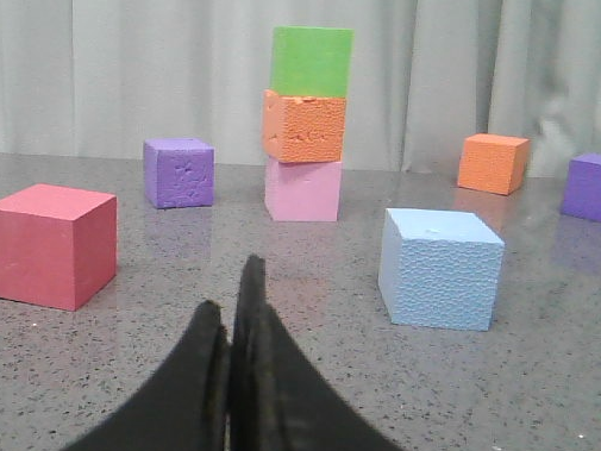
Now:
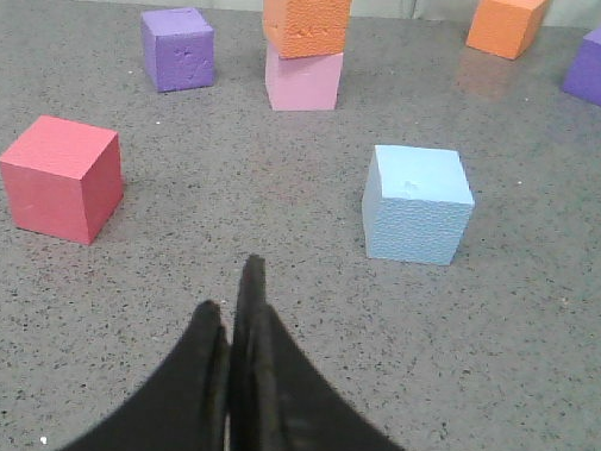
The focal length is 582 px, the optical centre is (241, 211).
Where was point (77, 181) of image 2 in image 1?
[70, 223]
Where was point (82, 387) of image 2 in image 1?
[51, 433]
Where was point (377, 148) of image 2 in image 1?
[389, 210]
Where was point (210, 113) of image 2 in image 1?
[210, 222]
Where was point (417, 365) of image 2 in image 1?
[474, 416]
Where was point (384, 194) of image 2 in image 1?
[405, 238]
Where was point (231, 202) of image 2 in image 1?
[235, 281]
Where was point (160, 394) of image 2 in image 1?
on the gripper
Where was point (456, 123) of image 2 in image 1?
hidden
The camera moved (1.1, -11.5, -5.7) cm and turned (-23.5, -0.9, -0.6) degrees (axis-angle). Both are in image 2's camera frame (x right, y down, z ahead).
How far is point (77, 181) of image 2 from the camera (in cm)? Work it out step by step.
Match in image 1: (70, 223)
Lens distortion: small
With the camera's turn undone = (70, 223) rotated by (23.5, 0.9, 0.6) degrees = (68, -29)
Parallax in y = -29 − 181 = -210 px
Pixels from centre = -29 − 211 = -240 px
Depth = (focal length × move down − pixels from centre × move ahead) / parallax = (582 × (-11.5) − (-240) × (-5.7)) / (-210) = (-6693 − 1368) / (-210) = -8061 / (-210) = 38.4 cm
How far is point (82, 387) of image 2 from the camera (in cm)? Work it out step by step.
Match in image 1: (51, 433)
Lens distortion: small
With the camera's turn undone = (51, 433) rotated by (23.5, 0.9, 0.6) degrees = (72, 182)
Parallax in y = 182 − 387 = -205 px
Pixels from centre = 182 − 211 = -29 px
Depth = (focal length × move down − pixels from centre × move ahead) / parallax = (582 × (-11.5) − (-29) × (-5.7)) / (-205) = (-6693 − 165.3) / (-205) = -6858.3 / (-205) = 33.5 cm
